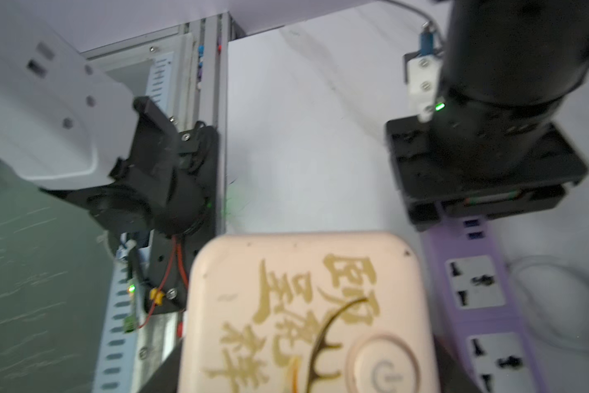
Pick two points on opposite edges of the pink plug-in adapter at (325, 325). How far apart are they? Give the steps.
Actual span ≈ 5.3 cm
Edges: (186, 325), (429, 325)
Apparent span = 429 - 186 = 243 px
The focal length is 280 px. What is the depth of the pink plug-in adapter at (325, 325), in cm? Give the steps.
Depth = focal length · actual span / apparent span = 280 · 5.3 / 243 = 6.1 cm
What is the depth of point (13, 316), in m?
0.316
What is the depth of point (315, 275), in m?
0.063
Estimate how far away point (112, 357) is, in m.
0.275
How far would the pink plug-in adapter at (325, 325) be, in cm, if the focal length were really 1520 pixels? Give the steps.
Depth = focal length · actual span / apparent span = 1520 · 5.3 / 243 = 33.2 cm
